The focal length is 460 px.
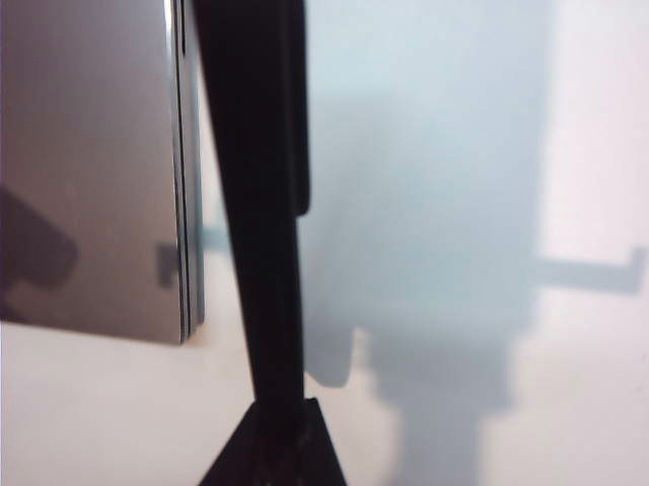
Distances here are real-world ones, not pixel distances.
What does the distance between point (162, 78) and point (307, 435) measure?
146 millimetres

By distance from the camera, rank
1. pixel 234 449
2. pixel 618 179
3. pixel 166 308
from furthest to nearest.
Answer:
pixel 166 308
pixel 618 179
pixel 234 449

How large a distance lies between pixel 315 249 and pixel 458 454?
10.9 centimetres

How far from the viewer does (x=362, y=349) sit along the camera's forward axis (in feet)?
0.664

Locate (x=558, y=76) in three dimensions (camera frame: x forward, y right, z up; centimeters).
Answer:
(16.6, 8.2, 5.9)

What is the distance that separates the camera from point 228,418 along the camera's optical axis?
0.223 metres

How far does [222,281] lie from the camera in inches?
8.23

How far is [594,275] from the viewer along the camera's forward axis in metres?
0.177

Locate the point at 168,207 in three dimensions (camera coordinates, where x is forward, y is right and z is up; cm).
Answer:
(18.6, -6.5, 1.4)

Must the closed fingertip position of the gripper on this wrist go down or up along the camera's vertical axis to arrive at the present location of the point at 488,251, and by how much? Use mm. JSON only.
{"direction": "up", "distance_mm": 33}

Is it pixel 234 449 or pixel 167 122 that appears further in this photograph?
pixel 167 122

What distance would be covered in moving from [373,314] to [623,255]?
0.098 meters

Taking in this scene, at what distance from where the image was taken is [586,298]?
0.179 meters

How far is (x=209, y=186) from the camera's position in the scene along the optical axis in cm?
20.0

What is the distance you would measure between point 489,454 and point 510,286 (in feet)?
0.249

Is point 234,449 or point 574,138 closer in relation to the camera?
point 234,449

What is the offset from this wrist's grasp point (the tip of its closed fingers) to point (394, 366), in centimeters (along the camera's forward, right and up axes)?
(10.5, 3.7, -1.7)

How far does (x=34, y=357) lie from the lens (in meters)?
0.240

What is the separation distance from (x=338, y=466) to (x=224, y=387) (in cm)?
15.4

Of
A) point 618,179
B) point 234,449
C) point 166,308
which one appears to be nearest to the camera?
point 234,449

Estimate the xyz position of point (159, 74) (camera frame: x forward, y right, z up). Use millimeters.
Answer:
(176, -65, 64)

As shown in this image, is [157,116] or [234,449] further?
[157,116]

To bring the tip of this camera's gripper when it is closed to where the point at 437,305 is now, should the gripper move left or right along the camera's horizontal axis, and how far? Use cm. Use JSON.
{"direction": "right", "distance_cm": 5.3}

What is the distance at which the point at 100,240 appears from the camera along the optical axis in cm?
19.5

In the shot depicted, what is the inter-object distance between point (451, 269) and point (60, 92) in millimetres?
173

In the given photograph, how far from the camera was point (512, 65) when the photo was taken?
16.9 centimetres

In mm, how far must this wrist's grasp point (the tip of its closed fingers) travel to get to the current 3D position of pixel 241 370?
127
